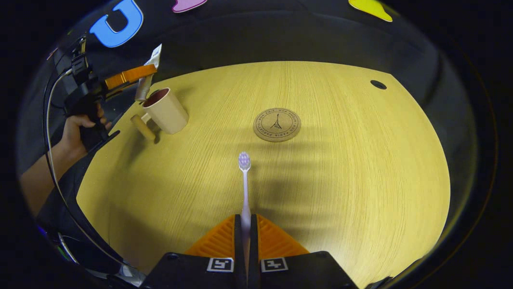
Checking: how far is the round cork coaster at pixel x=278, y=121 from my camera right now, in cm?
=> 29.7 centimeters
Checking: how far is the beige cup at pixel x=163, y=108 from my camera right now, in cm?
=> 29.1 centimeters
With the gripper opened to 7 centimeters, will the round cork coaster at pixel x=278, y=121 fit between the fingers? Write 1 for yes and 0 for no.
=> 0
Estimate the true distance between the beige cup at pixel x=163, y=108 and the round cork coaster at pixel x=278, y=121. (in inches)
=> 9.6 inches
